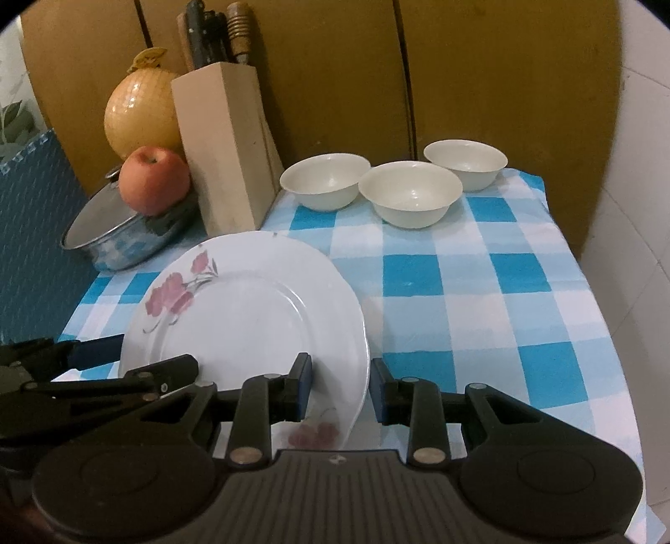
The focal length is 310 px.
The z-distance from the camera to the point at <593, 206> is 433 millimetres.
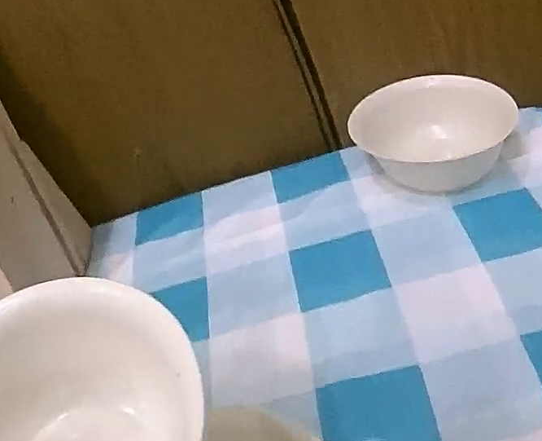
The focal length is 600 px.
The z-distance from the camera to the point at <322, 177> is 456 millimetres.
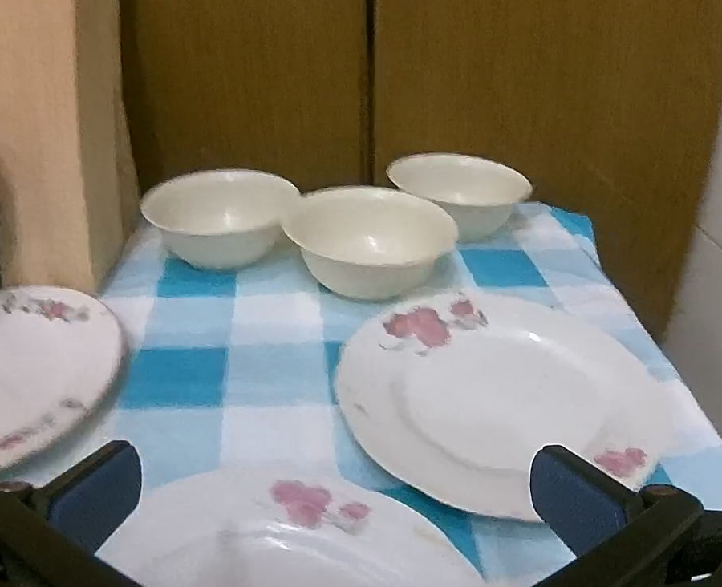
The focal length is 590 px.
The z-distance from the camera to the point at <555, 366> is 339 millimetres.
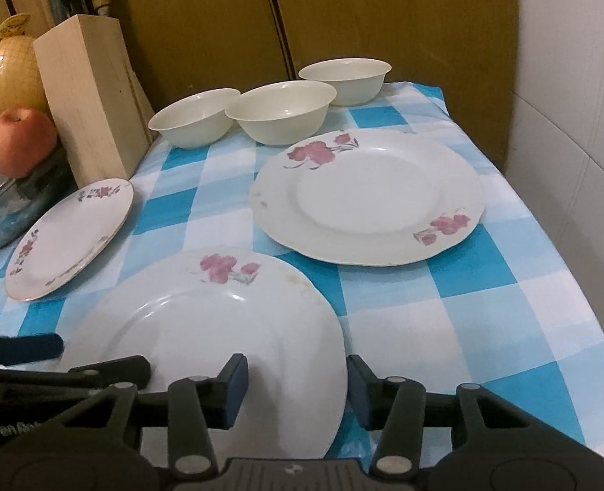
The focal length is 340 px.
The z-distance from the camera to the point at <72, 120> is 316 millimetres.
